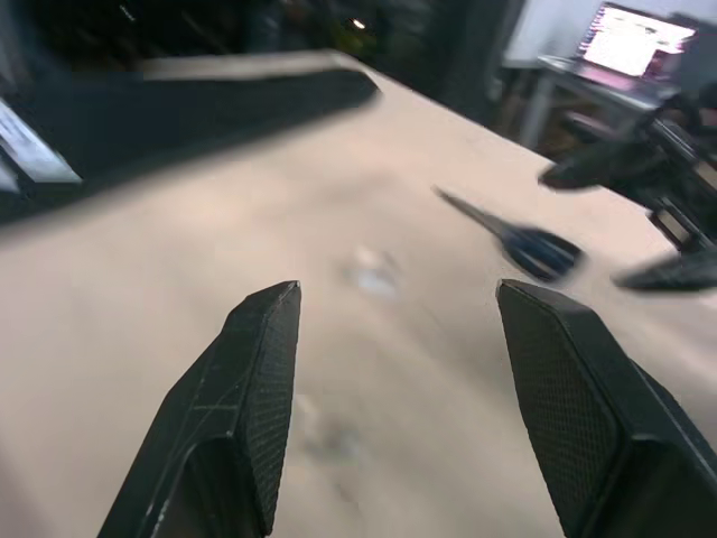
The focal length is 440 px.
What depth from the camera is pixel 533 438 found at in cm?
8.3

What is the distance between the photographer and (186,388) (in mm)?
66

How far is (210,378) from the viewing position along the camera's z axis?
0.217 ft

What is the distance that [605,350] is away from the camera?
0.068 meters

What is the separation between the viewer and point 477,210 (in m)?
0.488

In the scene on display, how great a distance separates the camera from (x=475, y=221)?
1.549ft

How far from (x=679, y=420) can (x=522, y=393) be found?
0.034m

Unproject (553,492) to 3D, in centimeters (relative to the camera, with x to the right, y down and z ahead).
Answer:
(3.3, 3.8, 7.4)

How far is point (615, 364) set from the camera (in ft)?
0.215

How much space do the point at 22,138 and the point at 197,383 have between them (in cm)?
43.7

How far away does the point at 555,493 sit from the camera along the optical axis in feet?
0.242

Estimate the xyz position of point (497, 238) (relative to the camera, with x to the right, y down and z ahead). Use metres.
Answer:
(0.142, -0.032, 0.457)

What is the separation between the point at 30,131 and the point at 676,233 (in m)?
0.504

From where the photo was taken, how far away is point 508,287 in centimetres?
10.1

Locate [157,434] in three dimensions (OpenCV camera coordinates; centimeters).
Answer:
(-2.8, 2.3, 6.0)
